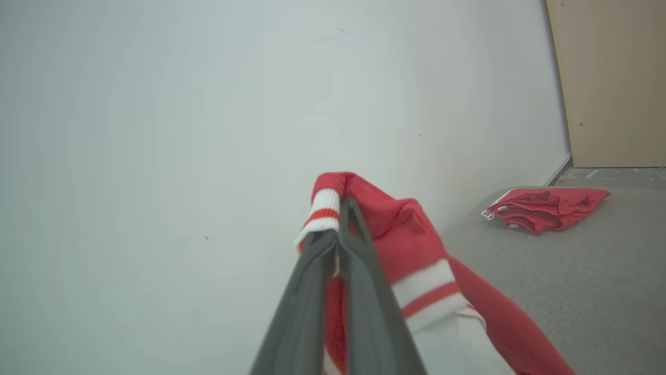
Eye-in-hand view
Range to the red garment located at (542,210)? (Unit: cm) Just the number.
44.2
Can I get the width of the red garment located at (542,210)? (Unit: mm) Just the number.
74
